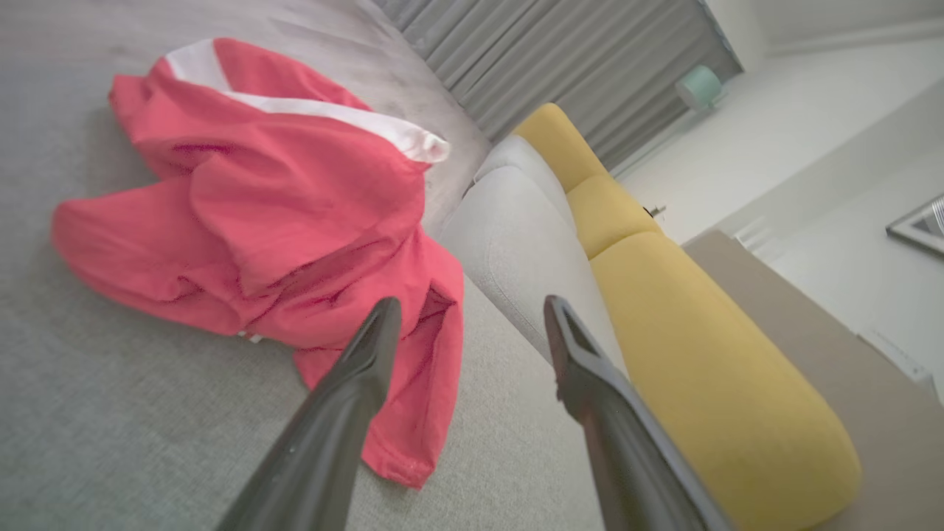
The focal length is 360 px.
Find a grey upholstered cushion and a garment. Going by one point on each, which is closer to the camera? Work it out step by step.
Grey upholstered cushion: at (512, 244), depth ≈ 77.2 cm
Garment: at (260, 245), depth ≈ 14.3 cm
Depths: 14.3 < 77.2
Closer to the camera: garment
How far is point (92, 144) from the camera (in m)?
0.189
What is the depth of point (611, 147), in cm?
338.1
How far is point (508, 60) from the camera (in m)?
3.140
